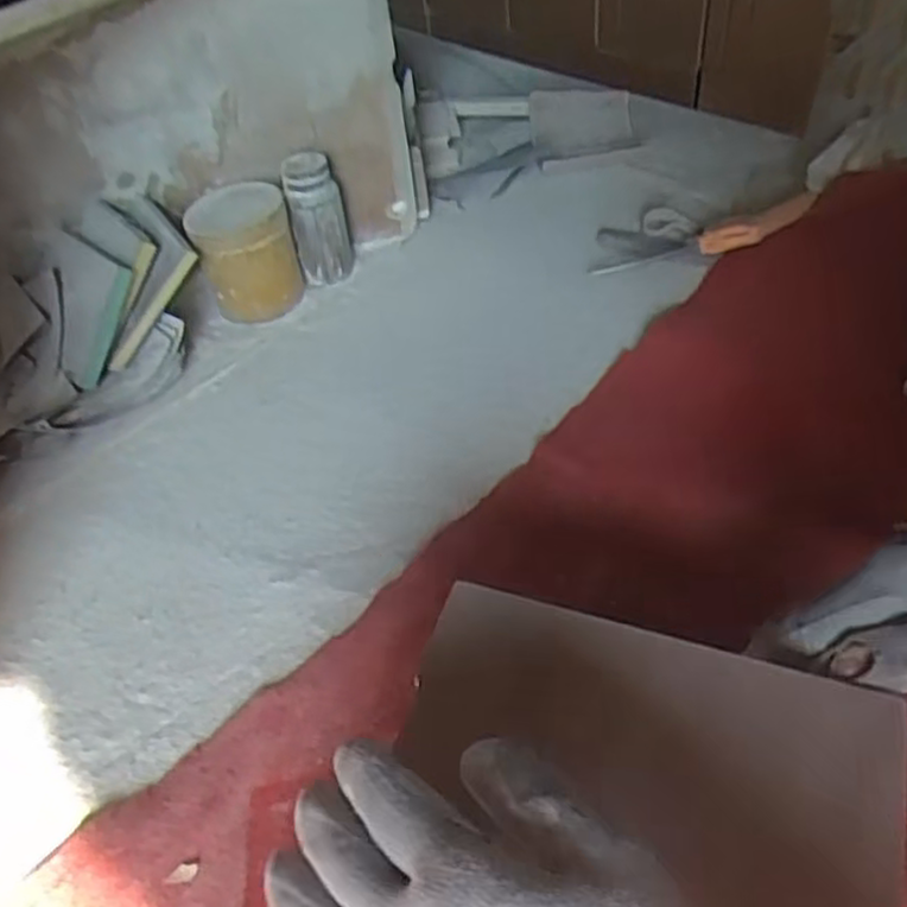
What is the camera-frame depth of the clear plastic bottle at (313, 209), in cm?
76.0
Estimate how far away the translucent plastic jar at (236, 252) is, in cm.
74.7
